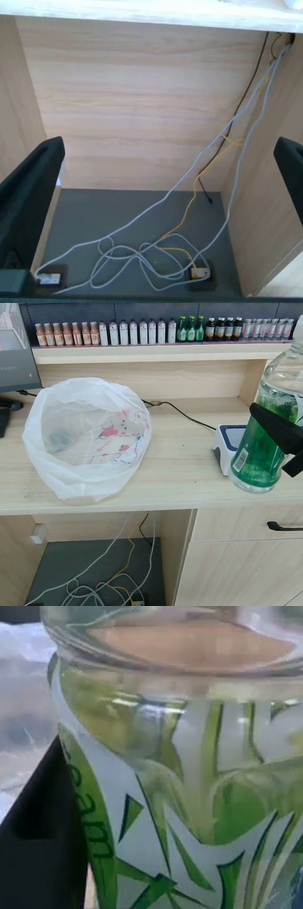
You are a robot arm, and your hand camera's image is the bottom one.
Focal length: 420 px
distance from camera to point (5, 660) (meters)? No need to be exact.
about 0.52 m
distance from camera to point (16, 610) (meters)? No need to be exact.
about 0.69 m
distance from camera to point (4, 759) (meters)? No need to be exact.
about 0.52 m
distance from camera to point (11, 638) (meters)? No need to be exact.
about 0.50 m
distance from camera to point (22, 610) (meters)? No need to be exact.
about 0.69 m
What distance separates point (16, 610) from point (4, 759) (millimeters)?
about 302 mm
